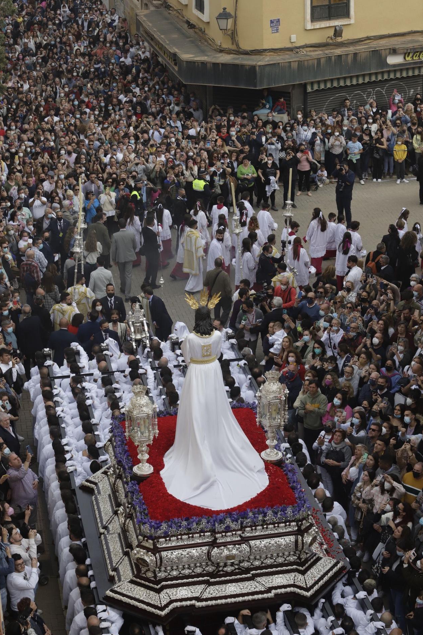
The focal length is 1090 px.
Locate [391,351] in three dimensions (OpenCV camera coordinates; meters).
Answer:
(2.67, 0.50, 16.19)

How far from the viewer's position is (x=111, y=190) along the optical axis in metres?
24.1

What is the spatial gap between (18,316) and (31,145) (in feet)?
33.0

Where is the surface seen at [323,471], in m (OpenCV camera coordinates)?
(1.54, 2.12, 15.09)

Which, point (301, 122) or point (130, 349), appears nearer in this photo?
point (130, 349)

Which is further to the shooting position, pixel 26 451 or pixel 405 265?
pixel 405 265

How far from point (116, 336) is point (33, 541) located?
5725 millimetres

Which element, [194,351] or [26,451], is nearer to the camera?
[194,351]

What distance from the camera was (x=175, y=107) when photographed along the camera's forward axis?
3244 cm

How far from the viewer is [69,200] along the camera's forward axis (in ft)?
75.2

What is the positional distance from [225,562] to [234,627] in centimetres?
86

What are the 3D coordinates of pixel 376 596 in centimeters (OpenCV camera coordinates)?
(191, 323, 1266)

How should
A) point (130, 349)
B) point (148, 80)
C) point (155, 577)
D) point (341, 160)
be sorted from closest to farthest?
point (155, 577), point (130, 349), point (341, 160), point (148, 80)

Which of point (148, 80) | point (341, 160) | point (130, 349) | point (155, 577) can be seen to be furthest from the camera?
point (148, 80)

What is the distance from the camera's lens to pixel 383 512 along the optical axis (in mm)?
13513

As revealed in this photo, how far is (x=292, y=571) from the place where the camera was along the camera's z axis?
42.2ft

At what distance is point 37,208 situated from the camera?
2310cm

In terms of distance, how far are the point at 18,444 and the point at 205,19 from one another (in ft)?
69.0

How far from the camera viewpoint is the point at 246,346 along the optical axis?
17699mm

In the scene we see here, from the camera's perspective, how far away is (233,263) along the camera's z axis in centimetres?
2218

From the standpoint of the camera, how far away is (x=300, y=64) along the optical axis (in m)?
30.6

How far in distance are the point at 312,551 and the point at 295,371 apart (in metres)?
3.90

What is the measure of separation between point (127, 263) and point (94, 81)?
15.5m
